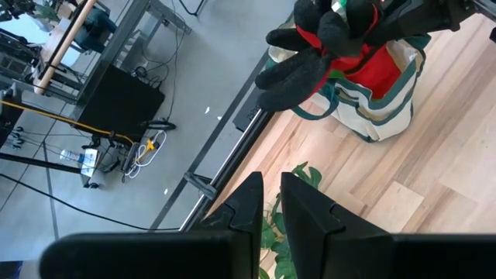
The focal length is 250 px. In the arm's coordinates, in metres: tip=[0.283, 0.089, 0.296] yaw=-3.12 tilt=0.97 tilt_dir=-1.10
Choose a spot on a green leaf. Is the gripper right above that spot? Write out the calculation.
Green leaf: pixel (315, 175)
Spot straight below the gripper: (380, 245)
Offset right in the picture: about -0.047 m
Offset up in the picture: about 0.082 m
Picture right, in the arm's axes = (cos(yaw), sin(yaw)) = (cos(-3.12), sin(-3.12)) = (-1.000, -0.022)
Picture up, in the arm's axes = (-sin(yaw), cos(yaw)) = (0.022, -1.000)
Move = offset right * picture right + offset up * picture up = -0.047 * (-1.000, -0.022) + 0.082 * (0.022, -1.000) = (0.049, -0.081) m
Goal = tip + move = (0.283, 0.089) + (0.049, -0.081) = (0.332, 0.008) m
Distance to move = sqrt(0.049^2 + (-0.081)^2) = 0.095 m
Lined up (within 0.02 m)? 0.095 >= 0.02, so no
